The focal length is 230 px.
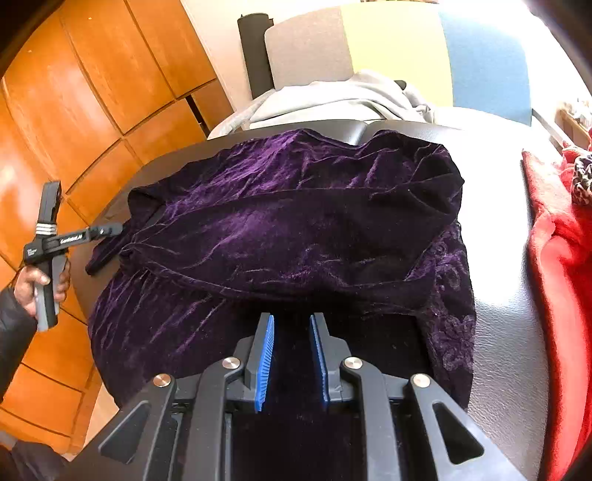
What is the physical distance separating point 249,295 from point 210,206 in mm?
148

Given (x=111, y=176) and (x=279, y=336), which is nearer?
(x=279, y=336)

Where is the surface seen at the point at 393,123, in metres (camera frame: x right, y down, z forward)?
(0.186, -0.241, 0.331)

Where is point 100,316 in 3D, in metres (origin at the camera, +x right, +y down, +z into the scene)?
(-0.278, 0.089, 0.236)

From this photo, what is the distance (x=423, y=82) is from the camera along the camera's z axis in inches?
21.08

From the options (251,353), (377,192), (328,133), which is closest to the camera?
(251,353)

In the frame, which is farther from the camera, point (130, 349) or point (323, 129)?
point (323, 129)

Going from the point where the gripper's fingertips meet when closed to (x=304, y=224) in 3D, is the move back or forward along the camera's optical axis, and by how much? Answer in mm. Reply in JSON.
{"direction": "forward", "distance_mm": 68}

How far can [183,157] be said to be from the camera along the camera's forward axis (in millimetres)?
539

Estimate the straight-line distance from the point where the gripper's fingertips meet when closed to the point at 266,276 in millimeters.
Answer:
52

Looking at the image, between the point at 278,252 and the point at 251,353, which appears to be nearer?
the point at 251,353

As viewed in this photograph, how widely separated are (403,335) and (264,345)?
0.10m

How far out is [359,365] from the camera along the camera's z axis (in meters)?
0.07

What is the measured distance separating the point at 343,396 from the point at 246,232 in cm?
17.7

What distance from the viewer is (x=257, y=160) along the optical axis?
325 mm

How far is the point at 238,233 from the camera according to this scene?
21.8 centimetres

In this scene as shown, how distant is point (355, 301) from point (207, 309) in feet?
0.41

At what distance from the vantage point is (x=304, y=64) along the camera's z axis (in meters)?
0.69

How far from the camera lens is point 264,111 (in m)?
0.69

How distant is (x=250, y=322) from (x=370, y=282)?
0.09 meters

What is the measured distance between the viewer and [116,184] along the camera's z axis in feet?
2.46

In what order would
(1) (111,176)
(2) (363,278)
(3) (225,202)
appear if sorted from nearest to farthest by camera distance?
(2) (363,278) < (3) (225,202) < (1) (111,176)

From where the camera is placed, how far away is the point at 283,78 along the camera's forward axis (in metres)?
0.77

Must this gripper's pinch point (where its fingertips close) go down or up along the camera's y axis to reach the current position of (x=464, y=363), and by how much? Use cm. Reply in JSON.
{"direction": "down", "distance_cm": 3.1}

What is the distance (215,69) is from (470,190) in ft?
5.00

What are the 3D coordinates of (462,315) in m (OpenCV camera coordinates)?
(0.116, 0.040, 0.117)

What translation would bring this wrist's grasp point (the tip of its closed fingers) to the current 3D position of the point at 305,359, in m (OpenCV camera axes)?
(0.009, 0.032, 0.010)
